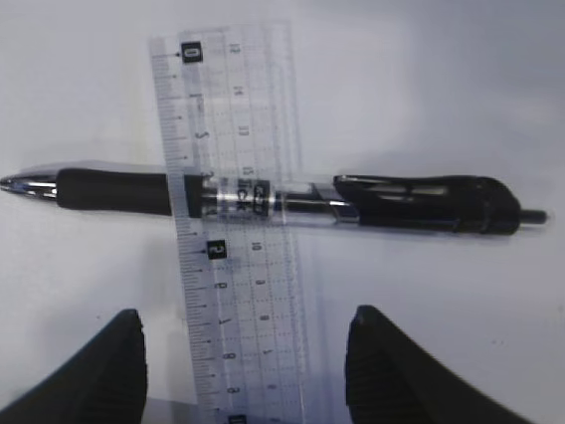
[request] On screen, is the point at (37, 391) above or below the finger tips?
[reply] Below
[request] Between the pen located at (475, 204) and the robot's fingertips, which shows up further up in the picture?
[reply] The pen located at (475, 204)
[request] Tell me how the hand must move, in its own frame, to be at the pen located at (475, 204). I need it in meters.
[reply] Right 0.062m; up 0.023m; forward 0.019m
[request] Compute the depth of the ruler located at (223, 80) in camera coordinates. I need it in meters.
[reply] 0.128m
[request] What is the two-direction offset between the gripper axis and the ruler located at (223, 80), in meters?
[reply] Left 0.005m; up 0.054m
